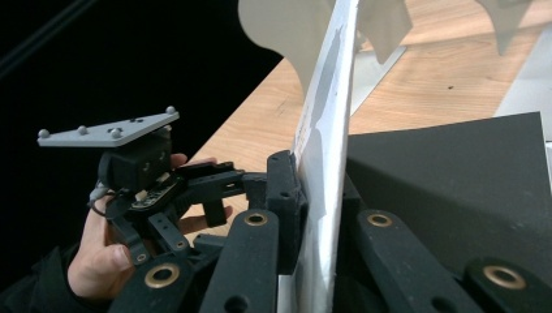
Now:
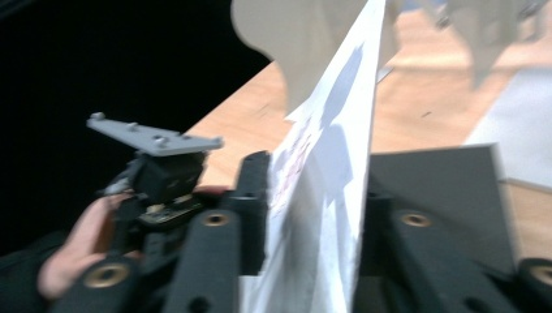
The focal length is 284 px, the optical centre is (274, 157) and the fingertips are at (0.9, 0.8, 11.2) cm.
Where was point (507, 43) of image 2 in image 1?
[529, 1]
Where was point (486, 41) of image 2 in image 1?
[505, 2]
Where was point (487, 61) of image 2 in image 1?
[509, 24]
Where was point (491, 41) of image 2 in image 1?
[511, 1]
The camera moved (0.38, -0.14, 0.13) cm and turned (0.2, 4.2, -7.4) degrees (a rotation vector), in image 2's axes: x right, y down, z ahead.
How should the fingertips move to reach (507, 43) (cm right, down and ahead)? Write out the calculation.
In image 1: (529, 1)
Lens distortion: small
Corrected for the turn = (529, 1) rotated by (-0.2, -4.2, 7.4) degrees = (510, 42)
Disparity in x = 510 - 507 = 3 px, too small to triangulate
Depth by eye: about 25.2 cm
Right of the camera: about 20.9 cm
Down from the camera: about -10.2 cm
From the fingertips = (right, down, depth) - fingertips = (20.9, -10.2, 25.2) - (0.9, 0.8, 11.2) = (20.0, -11.0, 14.0) cm
Between the fingers? no
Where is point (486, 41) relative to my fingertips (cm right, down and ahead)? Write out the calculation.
In image 1: (505, 2)
Lens distortion: small
Corrected for the turn = (505, 2) rotated by (-0.2, -4.2, 7.4) degrees = (488, 40)
Disparity in x = 488 - 486 = 2 px, too small to triangulate
Depth by eye: about 23.1 cm
Right of the camera: about 17.4 cm
Down from the camera: about -9.6 cm
From the fingertips = (right, down, depth) - fingertips = (17.4, -9.6, 23.1) - (0.9, 0.8, 11.2) = (16.5, -10.4, 11.9) cm
Between the fingers? no
